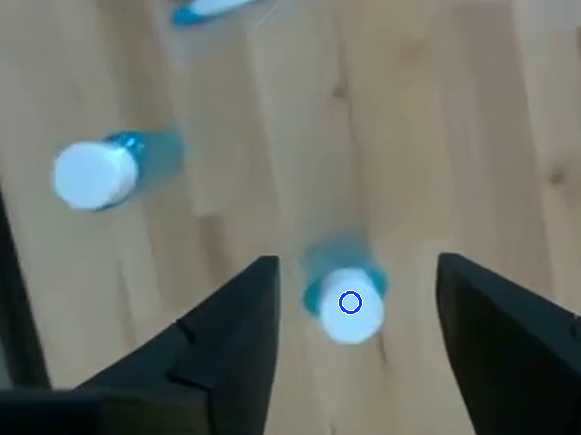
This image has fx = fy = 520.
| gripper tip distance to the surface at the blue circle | 7.6 centimetres |
